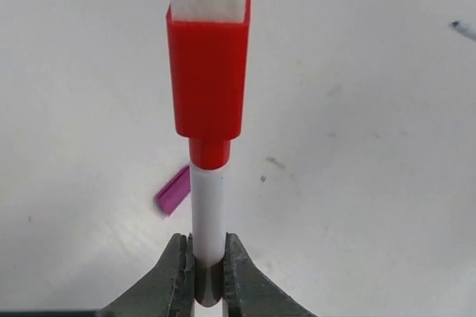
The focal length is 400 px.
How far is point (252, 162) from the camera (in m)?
0.28
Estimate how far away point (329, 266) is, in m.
0.28
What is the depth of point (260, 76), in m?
0.29
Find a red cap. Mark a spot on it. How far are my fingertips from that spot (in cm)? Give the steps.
Where the fingertips would meet: pixel (211, 242), depth ≈ 14.9 cm
Red cap: pixel (208, 44), depth ≈ 6.8 cm
Forward = object depth - fingertip depth = 6.8 - 14.9 = -8.1 cm
Right of the fingertips ≈ 0.0 cm
Down from the fingertips ≈ -4.4 cm
Total distance = √(forward² + right² + down²) = √((-8.1)² + 0.0² + (-4.4)²) = 9.2 cm
